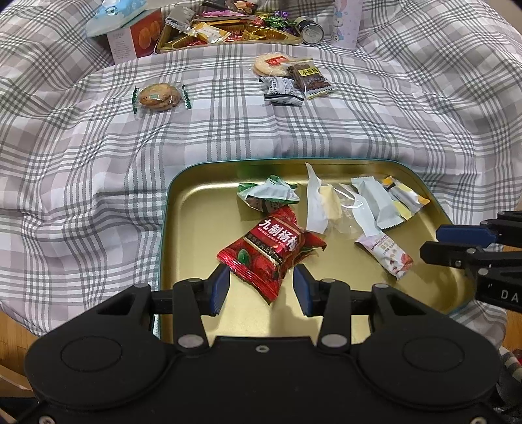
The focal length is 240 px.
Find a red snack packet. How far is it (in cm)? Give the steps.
Location: (261, 256)
Edges: (243, 279), (297, 225)
Apparent size = √((297 − 243)² + (279 − 225)²) = 76 px
True size ≈ 6.9 cm
Distance from the camera = focal length × true size ÷ apparent size = 240 × 6.9 ÷ 76 = 21.8 cm
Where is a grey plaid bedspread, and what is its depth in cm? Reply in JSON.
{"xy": [428, 96], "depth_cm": 34.3}
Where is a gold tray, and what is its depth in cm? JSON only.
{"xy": [205, 215], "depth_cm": 25.2}
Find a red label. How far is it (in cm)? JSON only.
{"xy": [280, 59], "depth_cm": 34.5}
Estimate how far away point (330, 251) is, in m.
0.244
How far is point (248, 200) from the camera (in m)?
0.230
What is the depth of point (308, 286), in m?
0.109
